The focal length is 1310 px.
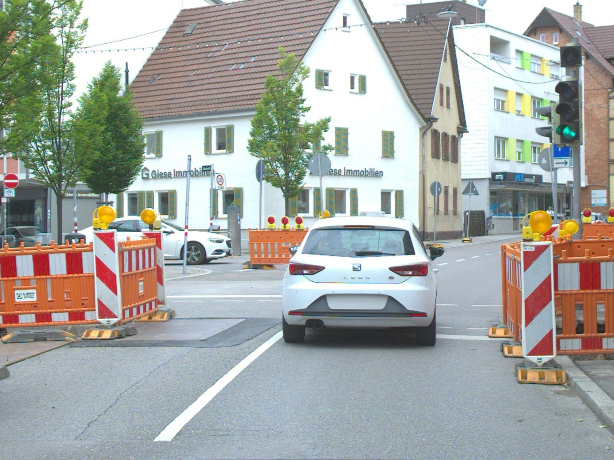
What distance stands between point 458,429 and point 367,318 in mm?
4410

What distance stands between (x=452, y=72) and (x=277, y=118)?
20.0m

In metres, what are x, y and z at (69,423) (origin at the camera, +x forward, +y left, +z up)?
(9.44, 1.70, -1.38)

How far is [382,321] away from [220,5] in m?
50.2

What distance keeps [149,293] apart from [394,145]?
40.1m

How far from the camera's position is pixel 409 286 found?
13.9 meters

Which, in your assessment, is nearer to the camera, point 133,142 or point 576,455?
point 576,455

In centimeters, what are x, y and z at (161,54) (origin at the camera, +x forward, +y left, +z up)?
(5985, 661, 795)

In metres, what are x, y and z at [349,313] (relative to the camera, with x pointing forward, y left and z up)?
(13.88, -0.45, -0.87)

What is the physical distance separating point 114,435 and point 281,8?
4874cm

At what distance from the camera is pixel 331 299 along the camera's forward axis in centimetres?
1387

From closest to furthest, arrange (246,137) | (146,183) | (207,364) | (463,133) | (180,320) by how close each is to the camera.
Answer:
(207,364) < (180,320) < (246,137) < (146,183) < (463,133)

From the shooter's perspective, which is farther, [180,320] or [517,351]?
[180,320]

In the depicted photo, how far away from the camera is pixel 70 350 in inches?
572

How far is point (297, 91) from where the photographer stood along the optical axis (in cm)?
4820

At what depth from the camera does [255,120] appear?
5177cm

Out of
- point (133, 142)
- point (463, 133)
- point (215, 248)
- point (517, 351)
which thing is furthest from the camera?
point (463, 133)

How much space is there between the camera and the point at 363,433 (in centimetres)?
913

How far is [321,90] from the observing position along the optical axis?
5264 centimetres

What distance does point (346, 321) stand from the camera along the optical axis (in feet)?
45.3

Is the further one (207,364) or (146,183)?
(146,183)

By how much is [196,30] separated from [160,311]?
44152mm

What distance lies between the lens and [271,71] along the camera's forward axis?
53239mm
